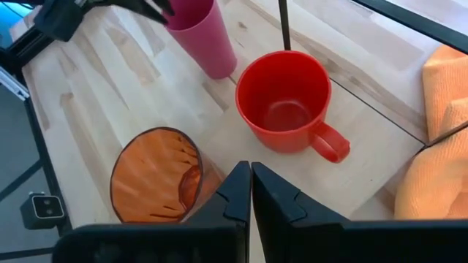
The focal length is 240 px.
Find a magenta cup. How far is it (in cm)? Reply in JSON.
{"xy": [205, 43], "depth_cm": 31.9}
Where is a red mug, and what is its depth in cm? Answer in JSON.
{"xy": [283, 90], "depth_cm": 28.4}
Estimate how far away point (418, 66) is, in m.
0.32
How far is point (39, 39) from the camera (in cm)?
59.3
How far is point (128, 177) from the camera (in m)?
0.23
